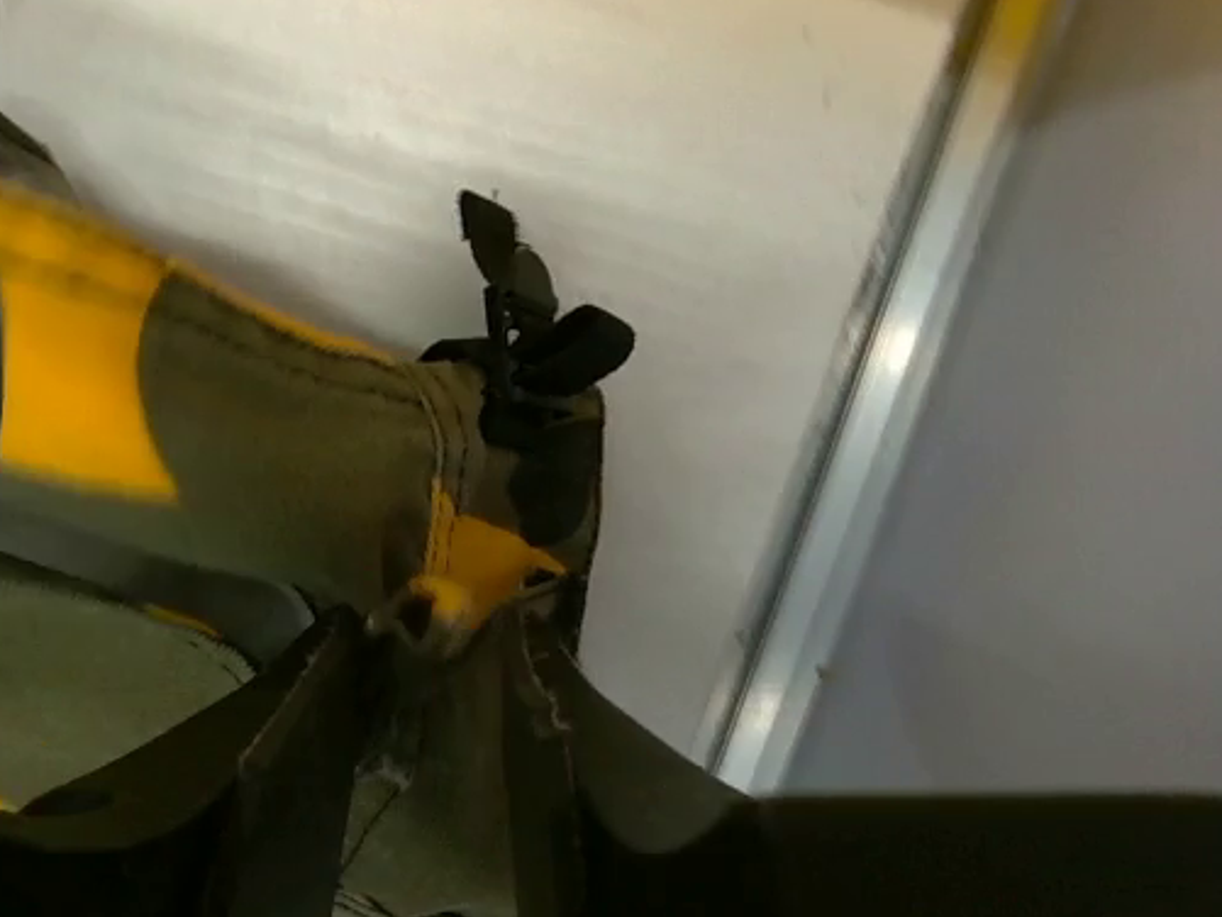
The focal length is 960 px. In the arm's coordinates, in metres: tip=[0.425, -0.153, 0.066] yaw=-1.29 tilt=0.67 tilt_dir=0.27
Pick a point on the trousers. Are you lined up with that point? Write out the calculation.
Trousers: at (181, 415)
Going straight down, the gripper lands at: (431, 631)
Error right in the picture: about -0.040 m
Error up in the picture: about 0.032 m
Picture right, in the arm's axes = (cos(yaw), sin(yaw)) = (cos(-1.29), sin(-1.29)) = (0.277, -0.961)
Picture up, in the arm's axes = (-sin(yaw), cos(yaw)) = (0.961, 0.277)
Move = error right * picture right + error up * picture up = -0.040 * (0.277, -0.961) + 0.032 * (0.961, 0.277) = (0.020, 0.047) m
Goal = tip + move = (0.425, -0.153) + (0.020, 0.047) = (0.445, -0.106) m
Distance to move = sqrt(0.020^2 + 0.047^2) = 0.051 m
Lined up (within 0.02 m)? 0.051 >= 0.02, so no
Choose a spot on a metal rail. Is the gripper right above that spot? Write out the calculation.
Metal rail: at (862, 467)
Going straight down, the gripper lands at: (431, 631)
Error right in the picture: about 0.094 m
Error up in the picture: about 0.017 m
Picture right, in the arm's axes = (cos(yaw), sin(yaw)) = (cos(-1.29), sin(-1.29)) = (0.277, -0.961)
Picture up, in the arm's axes = (-sin(yaw), cos(yaw)) = (0.961, 0.277)
Move = error right * picture right + error up * picture up = 0.094 * (0.277, -0.961) + 0.017 * (0.961, 0.277) = (0.042, -0.086) m
Goal = tip + move = (0.425, -0.153) + (0.042, -0.086) = (0.467, -0.239) m
Distance to move = sqrt(0.042^2 + (-0.086)^2) = 0.096 m
Lined up (within 0.02 m)? 0.096 >= 0.02, so no
